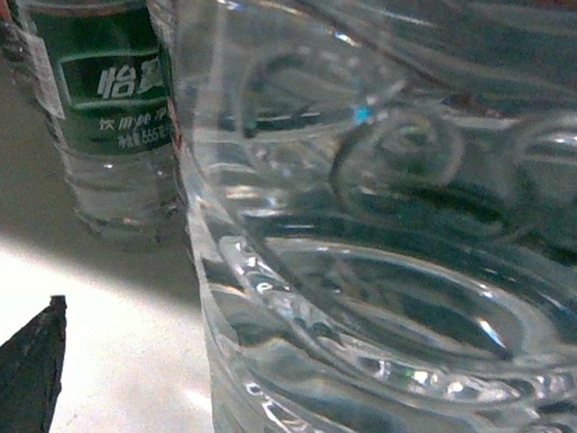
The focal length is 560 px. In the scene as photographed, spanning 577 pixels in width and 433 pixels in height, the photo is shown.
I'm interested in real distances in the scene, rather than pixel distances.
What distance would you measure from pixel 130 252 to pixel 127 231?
1.5 cm

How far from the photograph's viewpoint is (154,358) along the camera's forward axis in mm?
211

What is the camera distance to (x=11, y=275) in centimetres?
23.5

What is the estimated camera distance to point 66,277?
236mm

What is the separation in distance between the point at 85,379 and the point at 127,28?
12.8 centimetres

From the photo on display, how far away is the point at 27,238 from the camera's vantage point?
9.84 inches

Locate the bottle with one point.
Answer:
(424,266)

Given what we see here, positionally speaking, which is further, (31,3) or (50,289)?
(50,289)

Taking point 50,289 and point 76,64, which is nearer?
point 76,64

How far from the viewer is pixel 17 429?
0.08 metres

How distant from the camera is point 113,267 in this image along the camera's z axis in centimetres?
24.0

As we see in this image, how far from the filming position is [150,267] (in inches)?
9.45

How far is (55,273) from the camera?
237 mm

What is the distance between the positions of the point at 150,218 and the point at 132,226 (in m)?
0.01

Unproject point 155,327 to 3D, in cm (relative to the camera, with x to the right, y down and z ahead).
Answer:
(-5.3, 4.4, 22.1)

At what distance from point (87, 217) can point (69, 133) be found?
5.1 cm

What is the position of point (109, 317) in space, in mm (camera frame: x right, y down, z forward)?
(-73, 41, 223)
